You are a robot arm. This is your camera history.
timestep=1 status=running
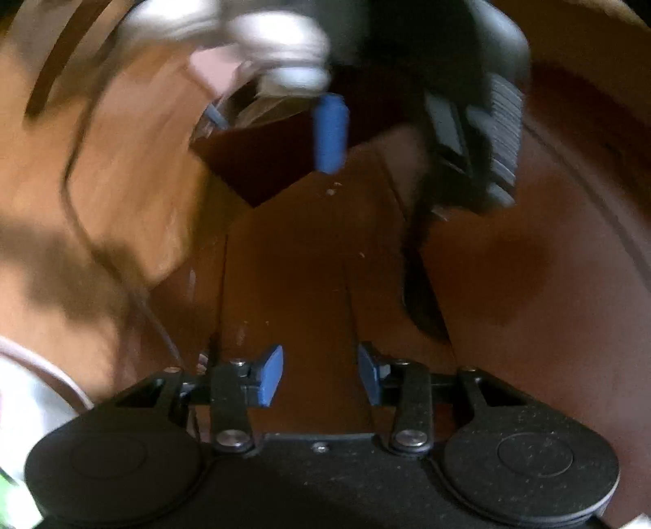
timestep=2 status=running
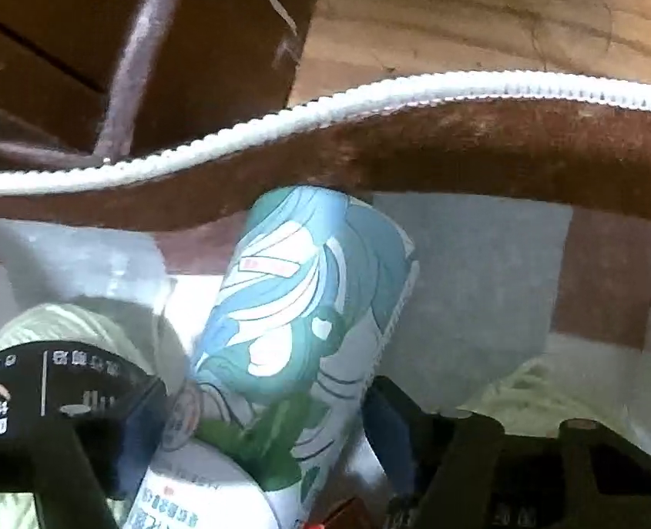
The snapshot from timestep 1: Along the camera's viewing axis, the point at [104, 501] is 0.033 meters out.
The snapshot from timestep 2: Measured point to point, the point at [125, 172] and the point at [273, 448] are 0.069 meters apart.
